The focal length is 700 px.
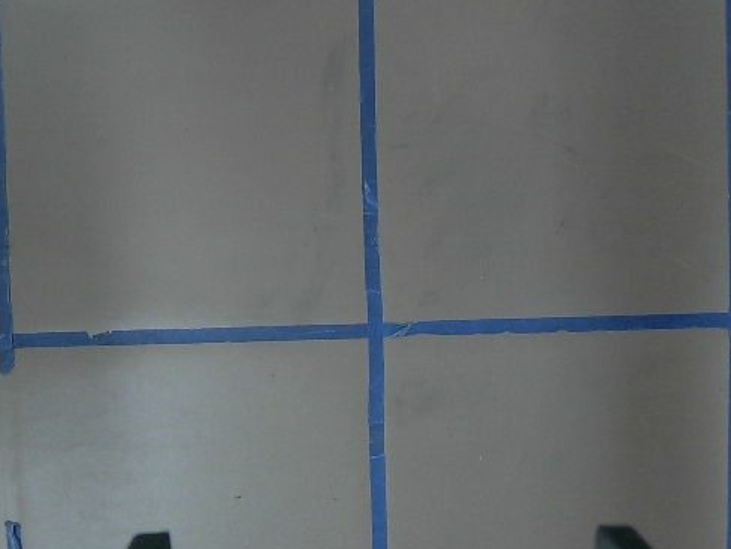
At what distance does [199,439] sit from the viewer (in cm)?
45.7

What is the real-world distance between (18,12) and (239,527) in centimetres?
36.9

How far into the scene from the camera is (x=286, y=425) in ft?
1.509

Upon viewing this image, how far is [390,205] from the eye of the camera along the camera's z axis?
18.08 inches

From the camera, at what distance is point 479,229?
18.19 inches

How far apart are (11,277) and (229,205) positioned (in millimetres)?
153

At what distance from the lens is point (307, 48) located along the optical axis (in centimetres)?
45.4

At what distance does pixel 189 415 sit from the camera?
0.457 m

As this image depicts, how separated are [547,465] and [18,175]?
0.400 metres

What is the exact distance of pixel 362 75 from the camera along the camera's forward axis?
17.94 inches

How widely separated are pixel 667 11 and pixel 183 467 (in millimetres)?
435

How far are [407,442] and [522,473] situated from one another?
0.262 feet

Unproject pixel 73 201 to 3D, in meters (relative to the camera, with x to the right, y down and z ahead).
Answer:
(-0.192, -0.048, 0.450)

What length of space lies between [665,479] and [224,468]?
0.295 m

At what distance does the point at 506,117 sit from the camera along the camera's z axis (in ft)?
1.511

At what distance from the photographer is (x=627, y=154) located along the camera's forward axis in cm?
46.5

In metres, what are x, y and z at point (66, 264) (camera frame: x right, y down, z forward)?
(-0.198, -0.007, 0.451)

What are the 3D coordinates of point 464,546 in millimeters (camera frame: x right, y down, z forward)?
(66, 183, 467)
